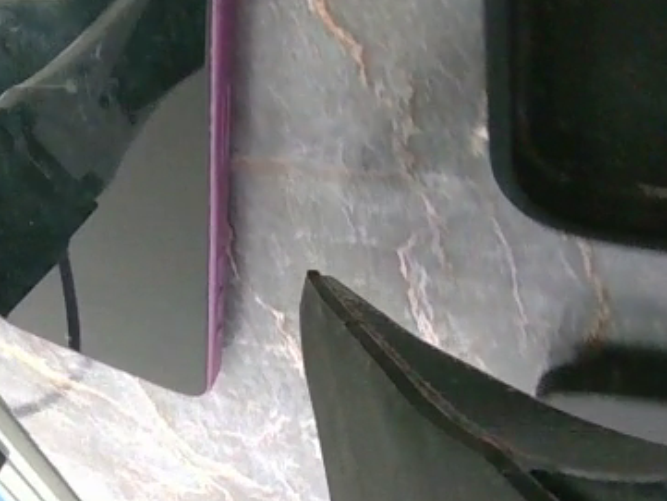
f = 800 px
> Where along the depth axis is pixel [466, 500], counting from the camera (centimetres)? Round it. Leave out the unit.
8
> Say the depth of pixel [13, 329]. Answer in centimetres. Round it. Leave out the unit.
25
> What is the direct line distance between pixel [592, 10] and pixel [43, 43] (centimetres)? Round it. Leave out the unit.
9
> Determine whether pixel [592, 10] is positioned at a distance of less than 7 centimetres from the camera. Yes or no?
no
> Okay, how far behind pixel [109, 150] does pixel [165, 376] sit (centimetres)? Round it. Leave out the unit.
7
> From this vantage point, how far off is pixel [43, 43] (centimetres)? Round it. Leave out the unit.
13
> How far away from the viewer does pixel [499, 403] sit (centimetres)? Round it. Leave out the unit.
9
